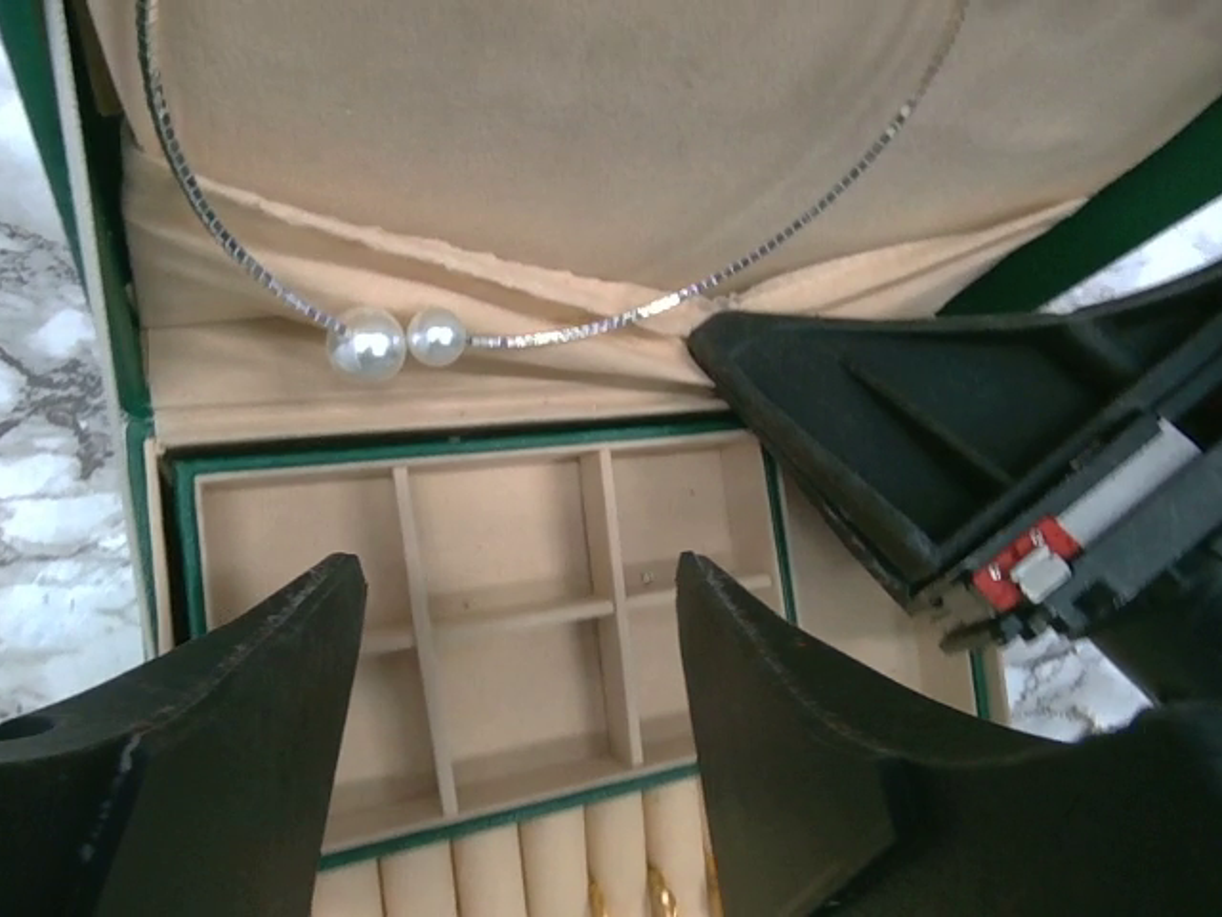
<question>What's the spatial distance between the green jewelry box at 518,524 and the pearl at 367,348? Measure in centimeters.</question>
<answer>I get 7.3 centimeters.</answer>
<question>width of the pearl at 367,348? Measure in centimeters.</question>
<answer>1.5 centimeters wide.</answer>
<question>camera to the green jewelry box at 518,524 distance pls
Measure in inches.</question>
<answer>That's 8.4 inches.</answer>
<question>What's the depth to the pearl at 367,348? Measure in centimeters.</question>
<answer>Its depth is about 15.6 centimeters.</answer>
